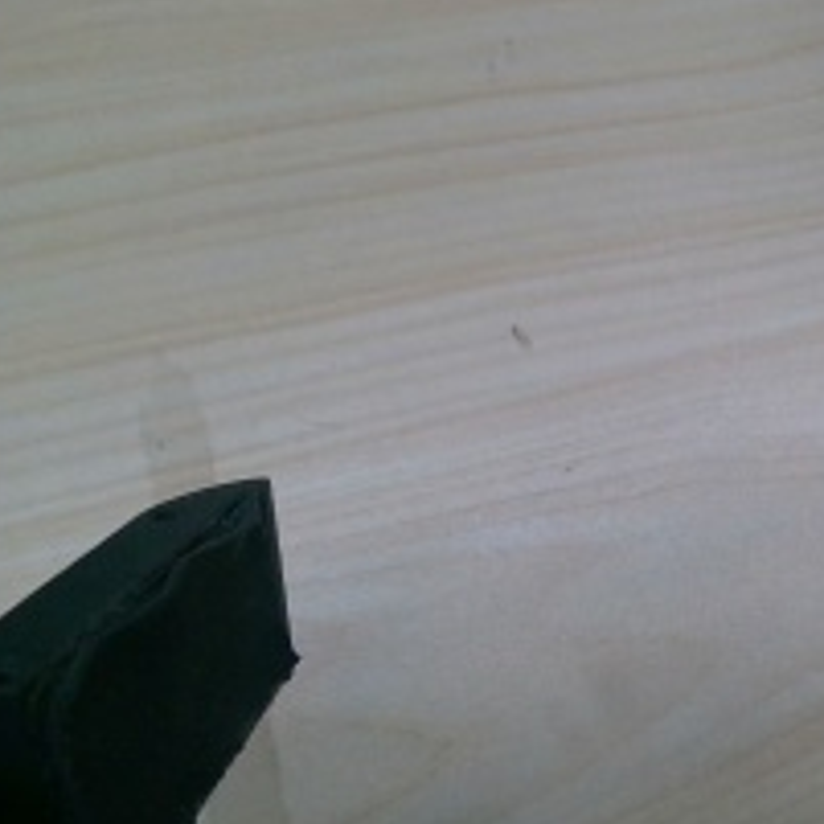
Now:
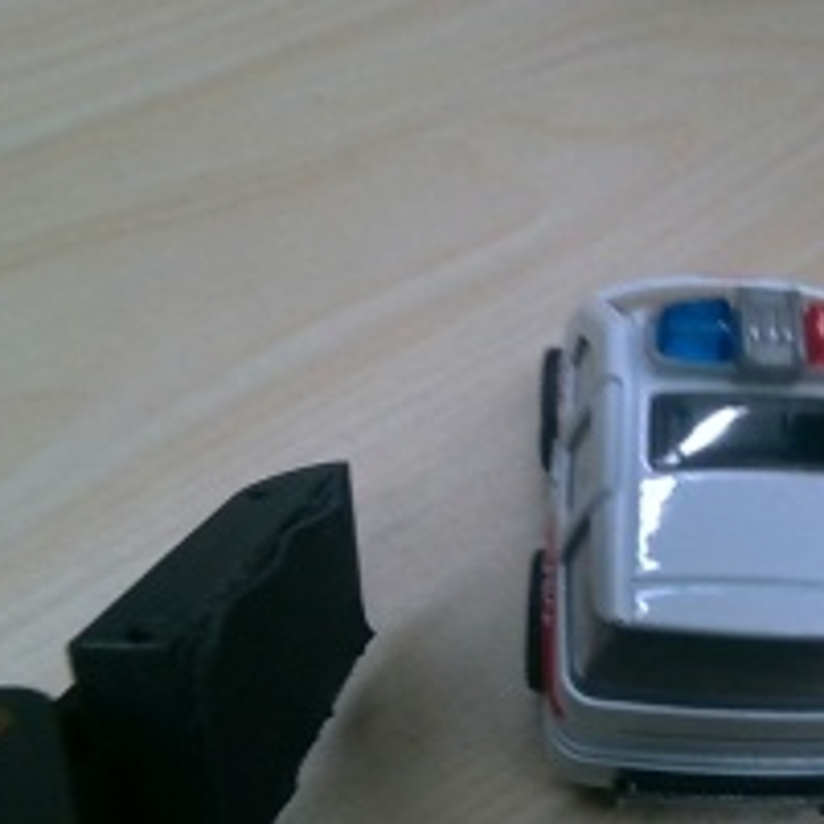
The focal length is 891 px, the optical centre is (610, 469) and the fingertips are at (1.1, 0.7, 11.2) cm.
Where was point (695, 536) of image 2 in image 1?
out of view
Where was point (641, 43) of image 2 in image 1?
out of view
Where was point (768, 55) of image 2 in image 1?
out of view
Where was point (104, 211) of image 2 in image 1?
[717, 453]
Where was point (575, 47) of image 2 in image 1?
out of view
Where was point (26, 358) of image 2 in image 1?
[664, 597]
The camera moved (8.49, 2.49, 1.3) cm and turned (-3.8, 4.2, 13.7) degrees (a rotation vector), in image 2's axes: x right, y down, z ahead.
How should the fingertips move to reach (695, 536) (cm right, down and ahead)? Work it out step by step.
Match in image 1: out of view, so can't triangulate
Depth: about 8.4 cm
Right of the camera = (x - centre x) * depth / focal length = (695 - 610) * 8.4 / 891 = 0.8 cm
Down from the camera = (y - centre y) * depth / focal length = (536 - 469) * 8.4 / 891 = 0.6 cm
Offset = (right, down, depth) - fingertips = (0.8, 0.6, 8.4) - (1.1, 0.7, 11.2) = (-0.3, -0.1, -2.8) cm
Would closing now pinch that exact spot? maybe
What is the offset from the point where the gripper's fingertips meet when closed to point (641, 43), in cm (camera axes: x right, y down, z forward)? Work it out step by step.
Match in image 1: out of view, so can't triangulate
Depth: about 16.1 cm
Right of the camera = (x - centre x) * depth / focal length = (641 - 610) * 16.1 / 891 = 0.6 cm
Down from the camera = (y - centre y) * depth / focal length = (43 - 469) * 16.1 / 891 = -7.7 cm
Offset = (right, down, depth) - fingertips = (0.6, -7.7, 16.1) - (1.1, 0.7, 11.2) = (-0.5, -8.4, 4.9) cm
Would closing now pinch that exact spot? no
